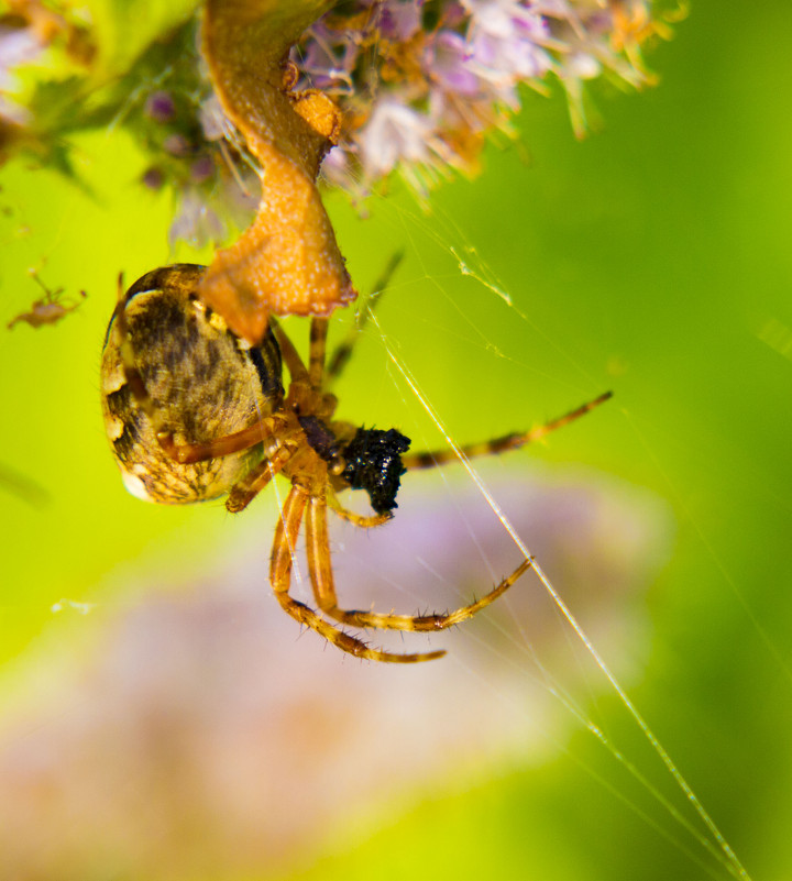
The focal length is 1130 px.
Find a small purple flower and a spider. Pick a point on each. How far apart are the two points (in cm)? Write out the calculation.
Small purple flower: at (394, 136), depth ~ 4.0 cm
Spider: at (260, 436), depth ~ 4.0 cm
Difference across the image ~ 1.2 cm
Depth difference = 4.0 - 4.0 = 0.0 cm
Straight-line distance = sqrt(difference across the image**2 + depth difference**2) = sqrt(1.2**2 + 0.0**2) = 1.2 cm
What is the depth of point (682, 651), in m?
0.06
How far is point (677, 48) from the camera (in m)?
0.05
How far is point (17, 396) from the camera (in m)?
0.05
